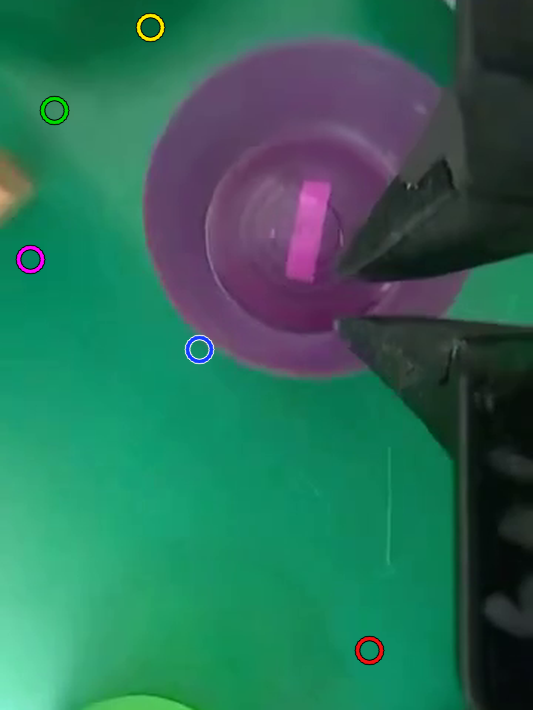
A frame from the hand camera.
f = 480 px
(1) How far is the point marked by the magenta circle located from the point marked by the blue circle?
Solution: around 8.7 cm
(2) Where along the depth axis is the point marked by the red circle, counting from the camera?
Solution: around 21.7 cm
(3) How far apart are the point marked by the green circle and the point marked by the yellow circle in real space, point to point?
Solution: around 5.8 cm
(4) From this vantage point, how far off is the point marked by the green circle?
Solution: around 21.5 cm
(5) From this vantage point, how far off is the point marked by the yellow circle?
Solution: around 21.3 cm
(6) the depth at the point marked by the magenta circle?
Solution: around 21.7 cm
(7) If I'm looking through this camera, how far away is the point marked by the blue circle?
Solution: around 21.6 cm
